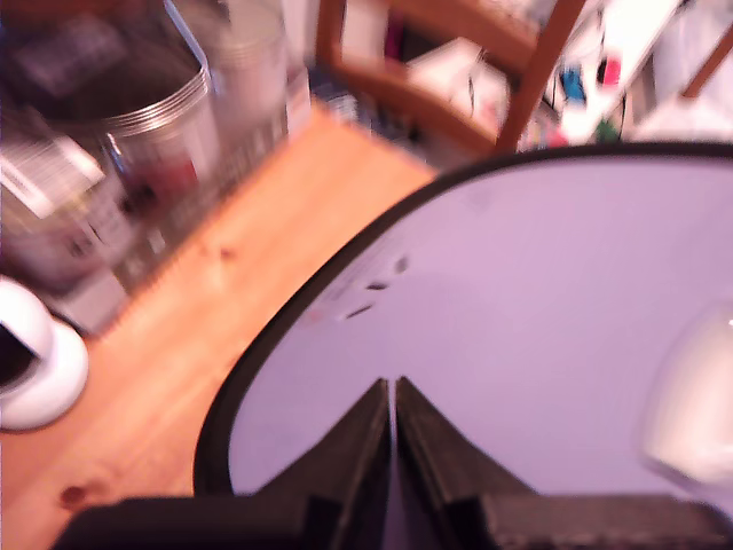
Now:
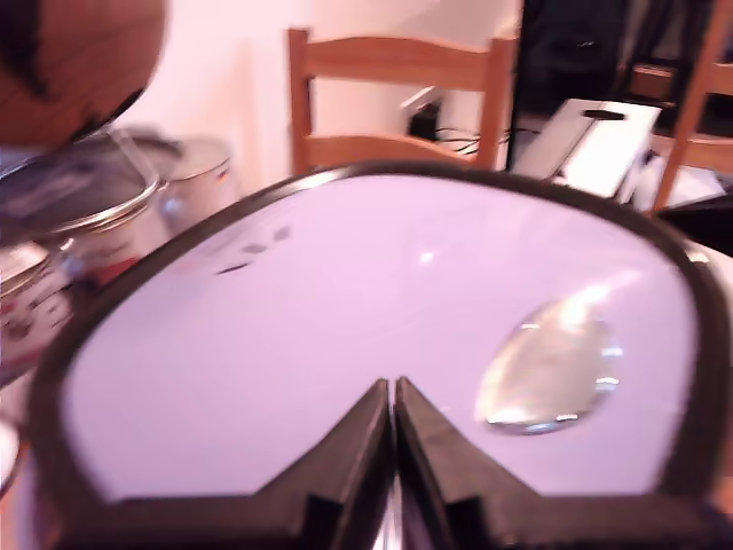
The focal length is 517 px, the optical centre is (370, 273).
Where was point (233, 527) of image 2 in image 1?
on the gripper
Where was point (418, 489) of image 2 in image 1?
on the gripper
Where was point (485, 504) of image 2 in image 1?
on the gripper
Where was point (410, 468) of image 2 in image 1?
on the gripper
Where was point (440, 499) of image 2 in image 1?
on the gripper
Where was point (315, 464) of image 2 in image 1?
on the gripper
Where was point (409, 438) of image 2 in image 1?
on the gripper
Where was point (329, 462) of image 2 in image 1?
on the gripper
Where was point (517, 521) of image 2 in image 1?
on the gripper
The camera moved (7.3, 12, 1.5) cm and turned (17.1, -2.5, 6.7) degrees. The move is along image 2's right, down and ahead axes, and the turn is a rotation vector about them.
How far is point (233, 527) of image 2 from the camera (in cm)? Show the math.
In image 1: it moves with the camera, so can't triangulate
Depth by eye ~ 5.4 cm
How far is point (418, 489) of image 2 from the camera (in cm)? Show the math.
In image 1: it moves with the camera, so can't triangulate
Depth by eye ~ 9.6 cm
